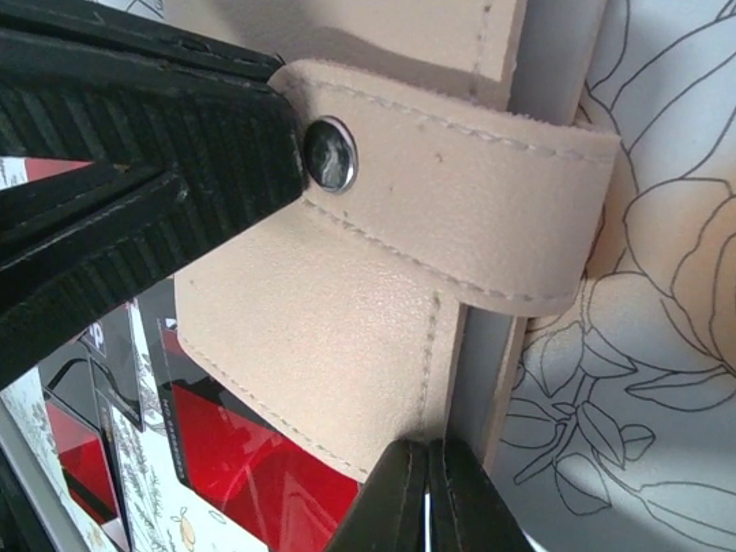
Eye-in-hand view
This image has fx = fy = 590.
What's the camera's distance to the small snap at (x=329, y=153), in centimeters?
Around 7.3 cm.
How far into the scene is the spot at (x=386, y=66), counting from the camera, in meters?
Around 0.070 m.
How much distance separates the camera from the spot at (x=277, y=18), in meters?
Around 0.080 m.
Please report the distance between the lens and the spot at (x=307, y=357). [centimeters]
Around 9.9 cm.
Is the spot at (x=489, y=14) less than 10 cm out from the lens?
Yes.
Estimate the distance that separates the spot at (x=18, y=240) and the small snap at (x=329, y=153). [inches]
Around 1.8 in.
